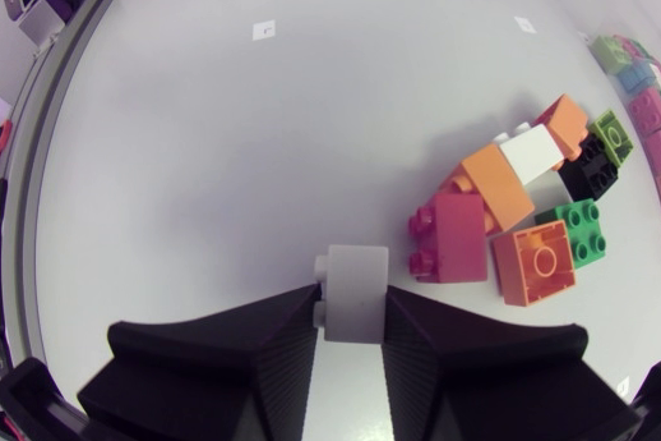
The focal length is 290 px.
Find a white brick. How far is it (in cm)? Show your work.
Location: (354, 293)
Edges: (349, 342), (352, 245)
Apparent span = √((352 − 349)² + (342 − 245)²) = 97 px
True span ≈ 3.1 cm
Depth = focal length × true span ÷ apparent span = 290 × 3.1 ÷ 97 = 9.3 cm
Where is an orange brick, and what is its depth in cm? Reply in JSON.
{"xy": [498, 184], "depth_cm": 10.0}
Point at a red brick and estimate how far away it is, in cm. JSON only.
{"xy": [447, 235], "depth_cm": 9.6}
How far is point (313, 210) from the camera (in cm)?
13.0
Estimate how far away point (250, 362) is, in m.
0.037
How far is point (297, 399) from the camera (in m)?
0.070
